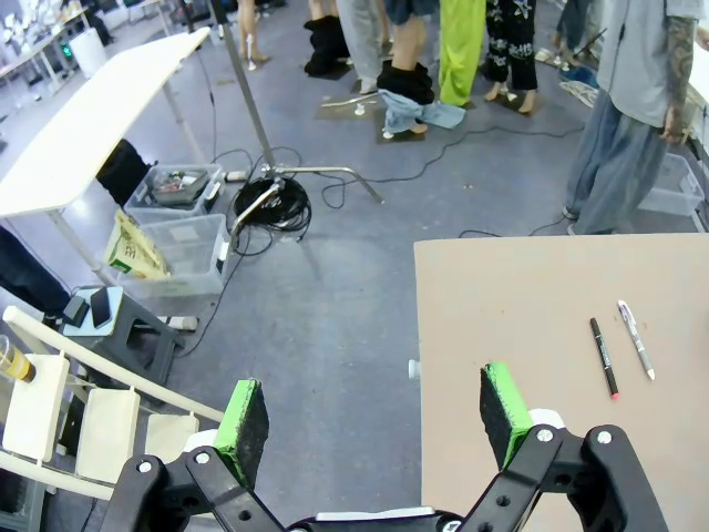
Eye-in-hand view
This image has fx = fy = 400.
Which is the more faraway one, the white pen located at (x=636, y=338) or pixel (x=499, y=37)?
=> Pixel (x=499, y=37).
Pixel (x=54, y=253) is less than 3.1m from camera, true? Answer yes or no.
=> Yes.
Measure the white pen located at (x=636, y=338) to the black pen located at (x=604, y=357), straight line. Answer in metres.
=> Approx. 0.072m.
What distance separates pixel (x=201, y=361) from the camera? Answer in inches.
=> Approx. 62.6in.
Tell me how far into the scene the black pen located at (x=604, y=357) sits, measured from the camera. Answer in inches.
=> Approx. 19.6in.
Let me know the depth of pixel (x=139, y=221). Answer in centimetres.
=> Approx. 201.9cm.
